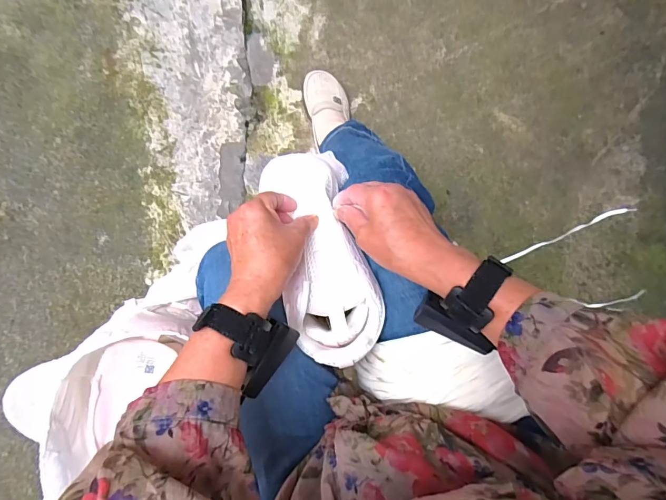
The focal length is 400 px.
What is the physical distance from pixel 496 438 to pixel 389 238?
185mm

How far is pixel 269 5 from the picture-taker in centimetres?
87.9

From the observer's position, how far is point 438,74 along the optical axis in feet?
2.842

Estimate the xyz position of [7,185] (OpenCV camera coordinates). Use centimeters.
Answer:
(-75.8, -14.9, 91.7)

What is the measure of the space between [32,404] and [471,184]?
0.805 meters

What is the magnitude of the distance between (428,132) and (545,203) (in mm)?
283

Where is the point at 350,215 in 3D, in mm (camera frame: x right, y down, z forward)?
(16, -33, 389)

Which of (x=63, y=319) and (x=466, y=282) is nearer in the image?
(x=466, y=282)

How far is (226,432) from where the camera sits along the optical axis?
282 mm

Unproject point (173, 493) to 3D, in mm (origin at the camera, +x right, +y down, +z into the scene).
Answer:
(-92, 141, 231)

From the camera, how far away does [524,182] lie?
854 mm

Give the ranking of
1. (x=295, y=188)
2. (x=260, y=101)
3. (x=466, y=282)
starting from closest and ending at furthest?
(x=466, y=282)
(x=295, y=188)
(x=260, y=101)

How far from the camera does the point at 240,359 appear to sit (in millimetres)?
303

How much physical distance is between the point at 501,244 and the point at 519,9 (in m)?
0.504

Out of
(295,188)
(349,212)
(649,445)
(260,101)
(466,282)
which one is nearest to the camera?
(649,445)

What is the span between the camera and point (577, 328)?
0.272m

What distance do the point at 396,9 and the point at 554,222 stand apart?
56.3cm

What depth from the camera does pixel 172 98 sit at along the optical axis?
2.888 ft

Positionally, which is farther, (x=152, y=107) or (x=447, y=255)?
(x=152, y=107)

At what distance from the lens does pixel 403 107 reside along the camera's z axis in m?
0.870

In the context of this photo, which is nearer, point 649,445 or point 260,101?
point 649,445

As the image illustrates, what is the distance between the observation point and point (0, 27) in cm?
91.7

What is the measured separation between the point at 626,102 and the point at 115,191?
1.115 metres
